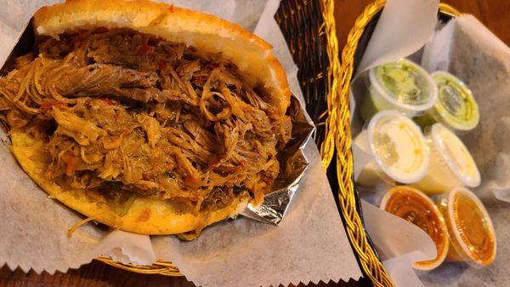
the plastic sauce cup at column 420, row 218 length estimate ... 0.05 m
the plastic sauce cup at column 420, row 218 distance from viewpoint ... 0.35 m
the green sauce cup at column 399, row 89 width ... 0.04 m
